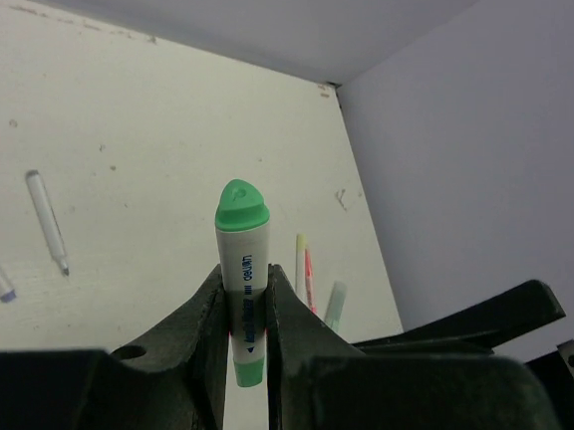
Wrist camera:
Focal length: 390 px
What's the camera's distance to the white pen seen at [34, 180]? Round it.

39 cm

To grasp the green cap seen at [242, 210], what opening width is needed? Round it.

1 cm

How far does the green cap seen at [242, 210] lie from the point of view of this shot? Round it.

10 cm

